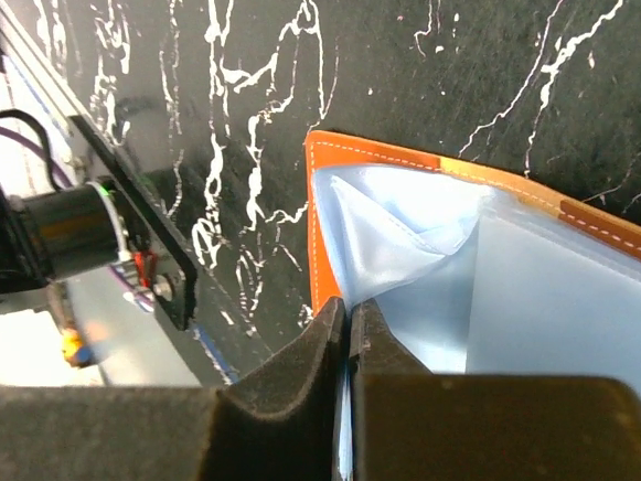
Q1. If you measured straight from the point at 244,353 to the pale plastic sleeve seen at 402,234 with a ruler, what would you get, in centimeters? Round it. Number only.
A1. 19

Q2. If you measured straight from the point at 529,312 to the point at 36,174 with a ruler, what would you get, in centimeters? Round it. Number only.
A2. 58

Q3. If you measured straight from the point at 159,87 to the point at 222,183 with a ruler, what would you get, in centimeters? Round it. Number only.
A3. 7

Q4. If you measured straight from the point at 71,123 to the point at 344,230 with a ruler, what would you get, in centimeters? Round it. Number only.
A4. 35

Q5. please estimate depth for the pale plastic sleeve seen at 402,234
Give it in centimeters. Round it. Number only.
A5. 14

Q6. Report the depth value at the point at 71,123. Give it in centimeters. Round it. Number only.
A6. 41

